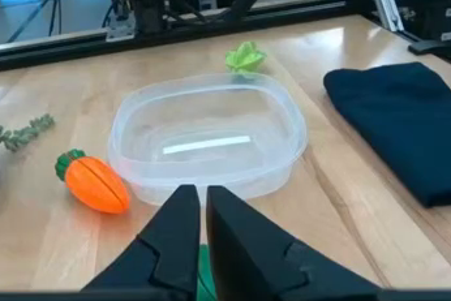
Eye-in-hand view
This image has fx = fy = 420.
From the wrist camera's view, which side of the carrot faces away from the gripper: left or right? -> left
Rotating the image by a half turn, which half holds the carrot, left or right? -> right
